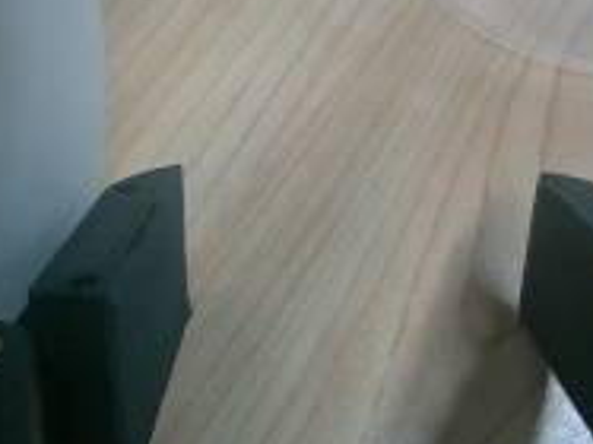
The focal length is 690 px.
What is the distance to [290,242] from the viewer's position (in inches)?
4.65

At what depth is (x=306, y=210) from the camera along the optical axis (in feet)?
0.40

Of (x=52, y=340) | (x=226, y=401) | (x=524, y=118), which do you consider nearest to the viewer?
(x=52, y=340)

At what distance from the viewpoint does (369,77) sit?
13.3cm

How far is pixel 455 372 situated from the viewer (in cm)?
11.0

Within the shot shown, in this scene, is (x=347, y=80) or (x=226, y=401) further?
(x=347, y=80)

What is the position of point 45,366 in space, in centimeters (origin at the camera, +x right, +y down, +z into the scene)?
(-2.5, 1.4, 6.9)

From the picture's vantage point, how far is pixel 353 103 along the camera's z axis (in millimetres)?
131

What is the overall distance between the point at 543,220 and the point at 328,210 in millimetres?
39

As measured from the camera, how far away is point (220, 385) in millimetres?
108

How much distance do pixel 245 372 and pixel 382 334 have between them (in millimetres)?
23

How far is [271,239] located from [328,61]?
40mm

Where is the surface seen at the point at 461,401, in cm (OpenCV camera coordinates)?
(2.6, 2.8, 10.8)

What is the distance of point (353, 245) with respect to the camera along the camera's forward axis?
0.12 metres

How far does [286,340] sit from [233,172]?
0.03 meters

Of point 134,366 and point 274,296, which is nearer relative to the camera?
point 134,366

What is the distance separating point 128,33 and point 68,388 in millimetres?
86

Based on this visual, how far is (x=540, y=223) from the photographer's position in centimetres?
9.5

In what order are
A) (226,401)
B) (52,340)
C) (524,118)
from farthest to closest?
(524,118)
(226,401)
(52,340)

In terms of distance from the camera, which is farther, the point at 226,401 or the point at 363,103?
the point at 363,103

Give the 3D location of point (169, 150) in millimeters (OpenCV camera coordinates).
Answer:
(-23, -13, 125)

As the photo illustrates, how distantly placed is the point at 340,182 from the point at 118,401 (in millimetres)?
65

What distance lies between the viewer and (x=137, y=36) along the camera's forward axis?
13.6 centimetres
